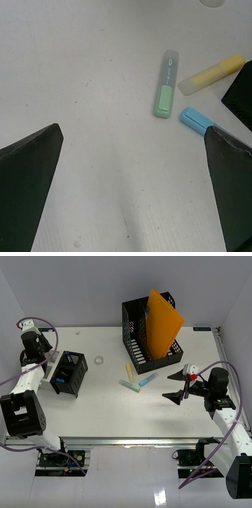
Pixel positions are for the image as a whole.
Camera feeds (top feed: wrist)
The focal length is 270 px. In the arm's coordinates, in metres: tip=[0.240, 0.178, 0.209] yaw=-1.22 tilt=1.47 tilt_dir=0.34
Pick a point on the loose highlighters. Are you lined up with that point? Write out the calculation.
Loose highlighters: pixel (163, 100)
Going straight down, the gripper lands at: (116, 208)
Error right in the image: about 0.054 m
Error up in the image: about 0.140 m
Image right, in the arm's axes = (cos(yaw), sin(yaw)) = (cos(-1.22), sin(-1.22)) = (0.344, -0.939)
Image up, in the arm's axes = (-sin(yaw), cos(yaw)) = (0.939, 0.344)
Move = error right * image right + error up * image up = 0.054 * (0.344, -0.939) + 0.140 * (0.939, 0.344) = (0.150, -0.003) m
New position = tip + move = (0.240, 0.178) + (0.150, -0.003) = (0.390, 0.175) m
Distance to move = sqrt(0.150^2 + (-0.003)^2) = 0.150 m
Lined up (within 0.02 m)? 0.150 >= 0.02, so no
